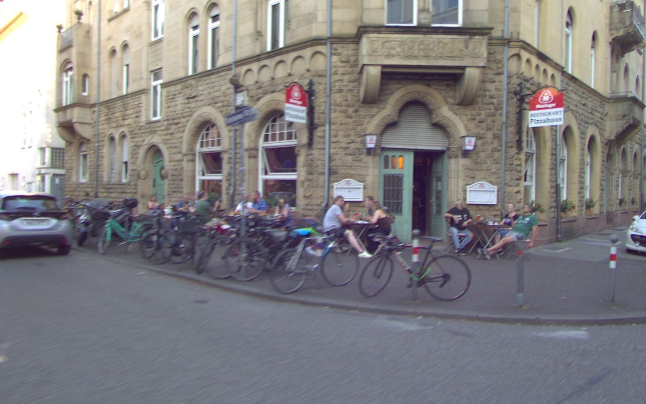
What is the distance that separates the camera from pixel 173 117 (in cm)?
1682

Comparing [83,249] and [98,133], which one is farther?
[98,133]

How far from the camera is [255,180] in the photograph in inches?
554

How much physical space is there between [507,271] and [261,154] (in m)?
7.84

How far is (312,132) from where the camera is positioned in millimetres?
12233

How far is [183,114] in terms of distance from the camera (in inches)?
645

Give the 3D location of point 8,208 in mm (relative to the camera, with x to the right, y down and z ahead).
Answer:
(-8216, 160, 11457)

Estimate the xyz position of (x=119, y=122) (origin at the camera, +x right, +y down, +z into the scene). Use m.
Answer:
(-9.07, -3.40, 19.84)

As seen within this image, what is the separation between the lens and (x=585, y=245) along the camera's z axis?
13777 mm

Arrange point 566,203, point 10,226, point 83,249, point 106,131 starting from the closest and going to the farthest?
point 10,226 < point 83,249 < point 566,203 < point 106,131

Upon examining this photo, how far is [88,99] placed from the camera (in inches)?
855

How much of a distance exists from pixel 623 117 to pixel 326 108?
14.1m

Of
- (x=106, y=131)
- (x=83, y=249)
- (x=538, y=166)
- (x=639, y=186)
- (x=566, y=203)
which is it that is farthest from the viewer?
(x=639, y=186)

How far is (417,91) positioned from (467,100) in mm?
1249

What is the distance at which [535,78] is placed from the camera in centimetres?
1314

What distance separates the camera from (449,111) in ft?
39.7

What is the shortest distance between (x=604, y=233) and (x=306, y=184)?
467 inches

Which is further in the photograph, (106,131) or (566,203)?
(106,131)

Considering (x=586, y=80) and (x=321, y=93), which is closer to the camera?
(x=321, y=93)

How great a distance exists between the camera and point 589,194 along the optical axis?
64.2 feet

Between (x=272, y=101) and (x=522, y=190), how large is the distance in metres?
7.23

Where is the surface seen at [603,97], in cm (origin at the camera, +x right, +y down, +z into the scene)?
(1091, -396, 1884)

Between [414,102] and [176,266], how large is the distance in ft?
24.1
